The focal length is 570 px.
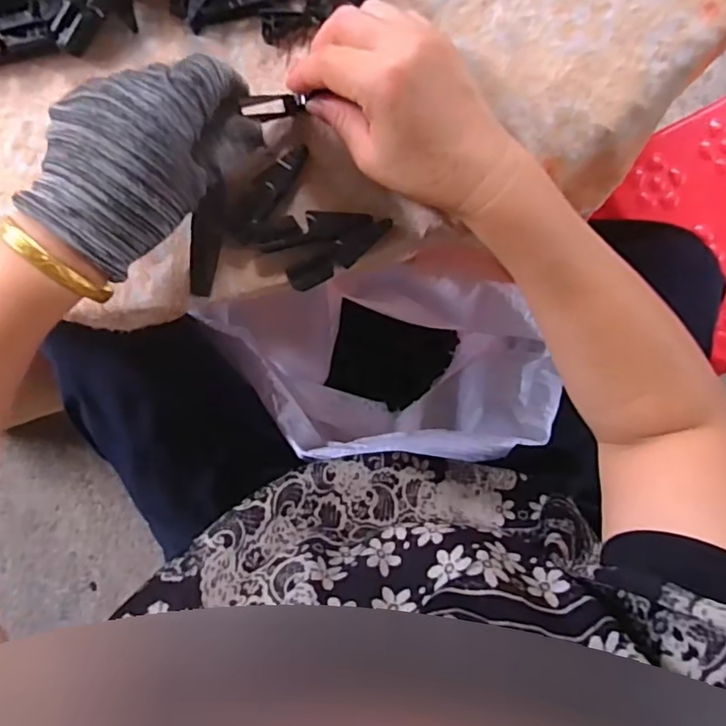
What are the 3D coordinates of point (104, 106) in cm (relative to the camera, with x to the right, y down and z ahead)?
(-11.5, -11.4, 25.6)

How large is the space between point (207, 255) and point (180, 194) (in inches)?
2.16

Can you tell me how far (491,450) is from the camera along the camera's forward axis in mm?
495

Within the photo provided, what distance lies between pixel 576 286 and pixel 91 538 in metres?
1.072

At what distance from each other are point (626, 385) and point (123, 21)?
1.184 feet

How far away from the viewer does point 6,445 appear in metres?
1.086

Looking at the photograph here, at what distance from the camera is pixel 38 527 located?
1.093 m

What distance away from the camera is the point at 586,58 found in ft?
1.067

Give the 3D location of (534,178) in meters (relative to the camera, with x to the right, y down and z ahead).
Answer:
(0.088, -0.095, 0.296)

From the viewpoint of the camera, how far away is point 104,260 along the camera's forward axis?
26.8cm

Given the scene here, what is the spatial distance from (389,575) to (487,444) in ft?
0.688

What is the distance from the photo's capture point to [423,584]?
1.011ft

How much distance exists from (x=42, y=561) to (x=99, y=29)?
3.461 feet

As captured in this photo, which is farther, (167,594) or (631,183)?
(631,183)

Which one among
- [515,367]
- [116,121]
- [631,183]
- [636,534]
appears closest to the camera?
[116,121]

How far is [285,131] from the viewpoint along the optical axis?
1.105 ft

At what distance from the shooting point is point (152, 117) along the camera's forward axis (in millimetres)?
256

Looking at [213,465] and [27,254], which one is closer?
[27,254]

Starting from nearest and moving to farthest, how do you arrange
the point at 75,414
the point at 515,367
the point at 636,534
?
the point at 636,534, the point at 75,414, the point at 515,367

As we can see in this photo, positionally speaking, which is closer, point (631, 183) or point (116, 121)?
point (116, 121)

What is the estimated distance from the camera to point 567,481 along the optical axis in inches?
19.13

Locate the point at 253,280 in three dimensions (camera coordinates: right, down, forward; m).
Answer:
(-0.065, -0.049, 0.338)

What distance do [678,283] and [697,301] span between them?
0.88 inches
